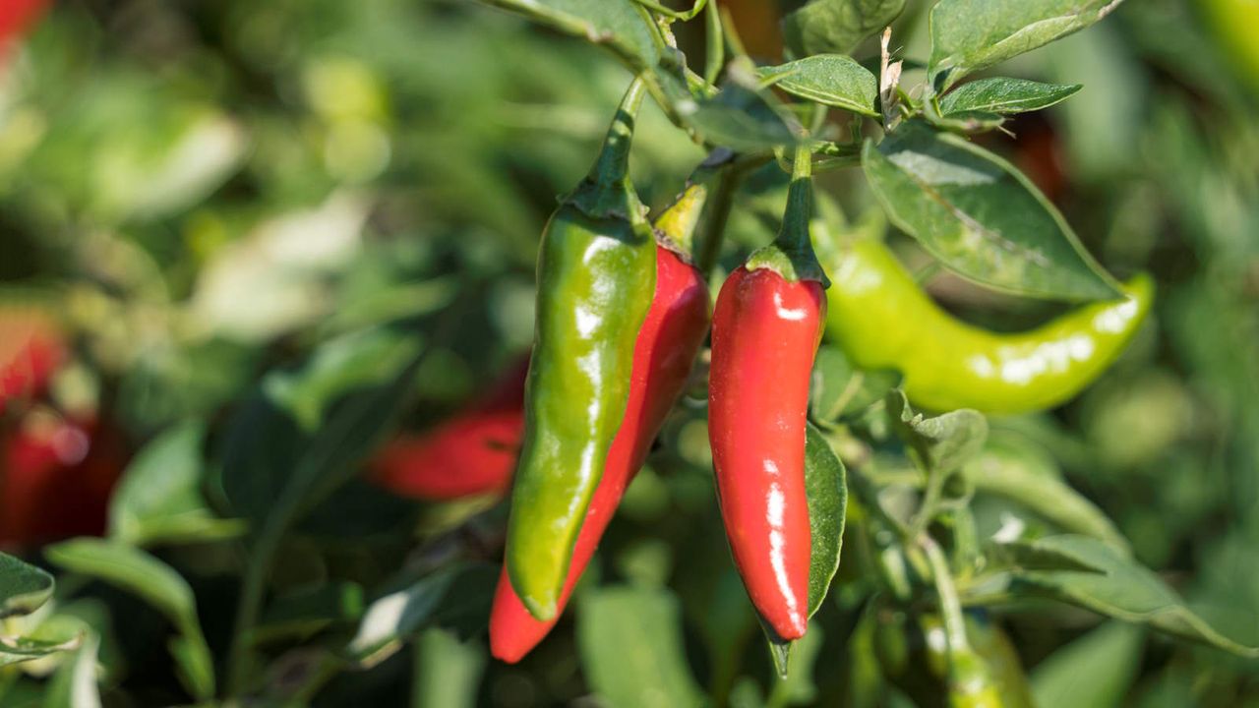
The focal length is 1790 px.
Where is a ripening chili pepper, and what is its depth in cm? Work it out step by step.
Location: (578, 363)
Opposite edges: (533, 613), (634, 80)
Span in the image = sqrt((634 - 533)**2 + (613 - 80)**2) = 542 px
True span ~ 10.3 cm
Distance = focal length * true span / span in the image = 1790 * 10.3 / 542 = 34.0 cm
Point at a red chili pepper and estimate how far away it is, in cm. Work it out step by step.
Location: (769, 411)
Opposite edges: (773, 630), (804, 150)
Span in the image = sqrt((804 - 773)**2 + (630 - 150)**2) = 481 px
True span ~ 9.1 cm
Distance = focal length * true span / span in the image = 1790 * 9.1 / 481 = 33.9 cm
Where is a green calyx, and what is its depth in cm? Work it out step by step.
Location: (795, 229)
Opposite edges: (788, 280), (806, 140)
Span in the image = sqrt((806 - 788)**2 + (280 - 140)**2) = 141 px
True span ~ 2.7 cm
Distance = focal length * true span / span in the image = 1790 * 2.7 / 141 = 34.3 cm
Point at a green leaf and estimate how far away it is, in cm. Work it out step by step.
Location: (980, 216)
Opposite edges: (867, 144), (1109, 297)
Span in the image = sqrt((1109 - 867)**2 + (297 - 144)**2) = 286 px
True span ~ 5.0 cm
Distance = focal length * true span / span in the image = 1790 * 5.0 / 286 = 31.3 cm
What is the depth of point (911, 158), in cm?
31.8
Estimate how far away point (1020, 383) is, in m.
0.435
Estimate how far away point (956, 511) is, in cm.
39.4
